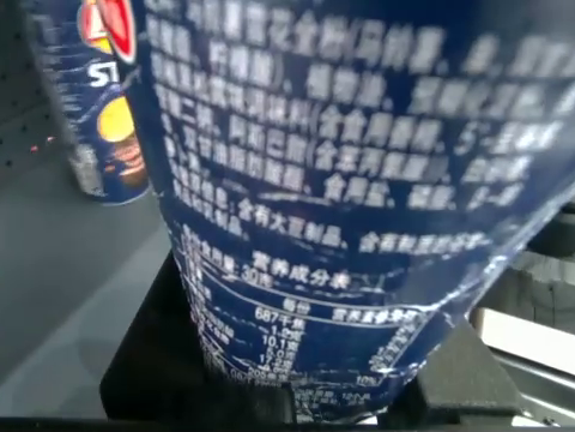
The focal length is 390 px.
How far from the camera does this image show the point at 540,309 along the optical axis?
485mm

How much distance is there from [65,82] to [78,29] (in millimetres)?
38

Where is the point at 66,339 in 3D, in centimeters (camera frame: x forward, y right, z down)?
(25.0, -14.9, 8.3)

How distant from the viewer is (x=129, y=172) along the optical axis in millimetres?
325

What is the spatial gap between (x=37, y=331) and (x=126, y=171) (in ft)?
0.464

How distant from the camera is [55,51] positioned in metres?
0.236

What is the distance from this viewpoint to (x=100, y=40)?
0.242 meters

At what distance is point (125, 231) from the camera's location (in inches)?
12.91

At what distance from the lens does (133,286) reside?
0.291 m

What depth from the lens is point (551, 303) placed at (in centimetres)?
49.3

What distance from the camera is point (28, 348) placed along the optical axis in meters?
0.240

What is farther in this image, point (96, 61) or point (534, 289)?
point (534, 289)

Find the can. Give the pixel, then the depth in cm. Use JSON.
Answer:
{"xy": [97, 96], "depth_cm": 26.6}

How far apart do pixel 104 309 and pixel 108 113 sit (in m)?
0.143

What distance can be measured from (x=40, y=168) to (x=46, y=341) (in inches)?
7.55

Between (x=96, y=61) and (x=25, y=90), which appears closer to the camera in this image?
(x=96, y=61)

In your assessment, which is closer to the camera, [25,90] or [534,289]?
[25,90]

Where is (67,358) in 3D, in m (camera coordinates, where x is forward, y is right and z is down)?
(0.240, -0.142, 0.092)
